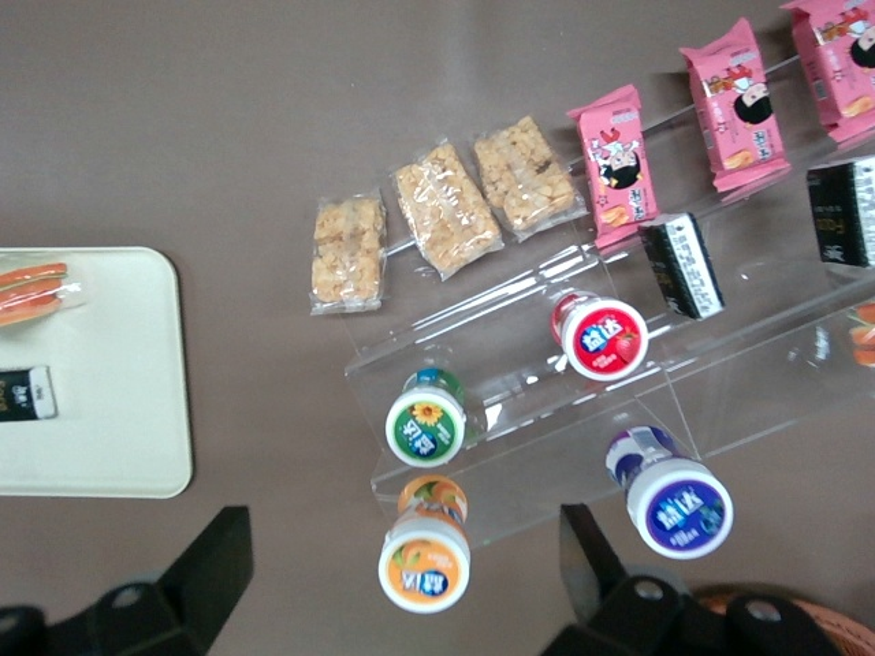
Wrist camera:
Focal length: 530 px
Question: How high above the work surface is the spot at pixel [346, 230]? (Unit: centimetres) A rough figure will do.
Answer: around 3cm

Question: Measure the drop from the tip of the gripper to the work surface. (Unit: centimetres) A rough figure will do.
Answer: around 38cm

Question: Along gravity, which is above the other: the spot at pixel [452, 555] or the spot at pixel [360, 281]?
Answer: the spot at pixel [452, 555]

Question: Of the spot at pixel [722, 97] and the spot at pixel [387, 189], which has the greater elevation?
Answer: the spot at pixel [722, 97]

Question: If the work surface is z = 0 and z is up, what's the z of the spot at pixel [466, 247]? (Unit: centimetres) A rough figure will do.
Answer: around 5cm

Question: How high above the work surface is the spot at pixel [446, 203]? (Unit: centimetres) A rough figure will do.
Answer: around 3cm

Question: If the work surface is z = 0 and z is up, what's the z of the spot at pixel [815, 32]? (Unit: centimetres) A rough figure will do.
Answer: around 7cm

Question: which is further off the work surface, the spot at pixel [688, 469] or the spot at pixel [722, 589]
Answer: the spot at pixel [688, 469]

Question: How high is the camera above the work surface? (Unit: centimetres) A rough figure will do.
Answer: around 52cm

